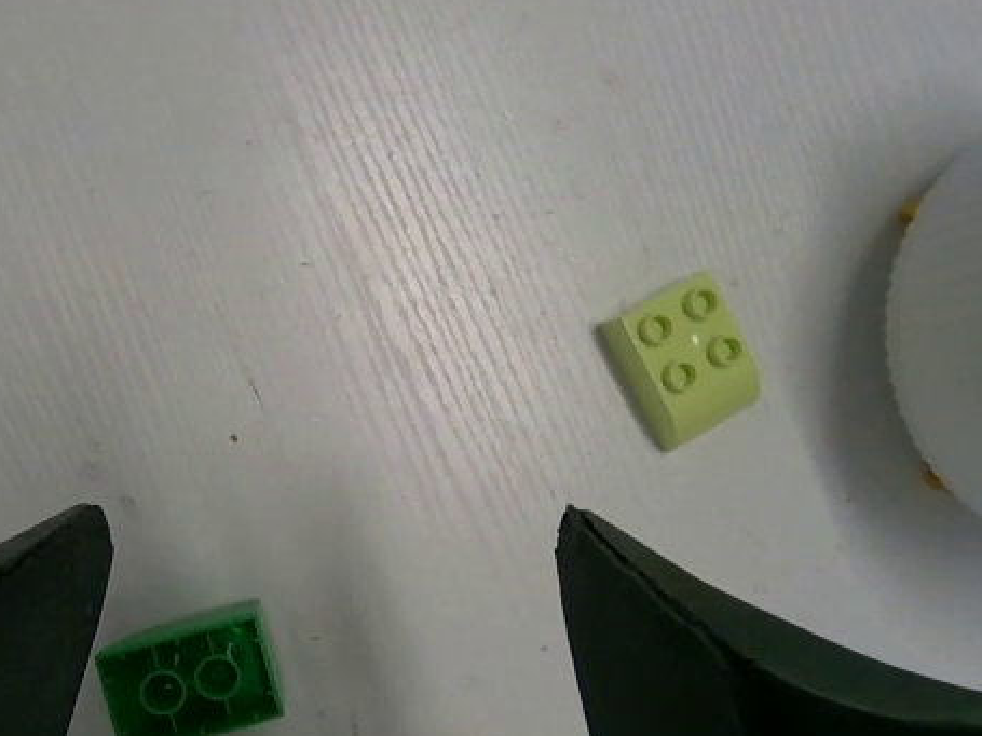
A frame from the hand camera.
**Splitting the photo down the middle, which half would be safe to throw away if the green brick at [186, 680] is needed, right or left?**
right

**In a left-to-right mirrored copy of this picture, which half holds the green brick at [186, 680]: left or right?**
right

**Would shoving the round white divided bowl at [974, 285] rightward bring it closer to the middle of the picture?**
no

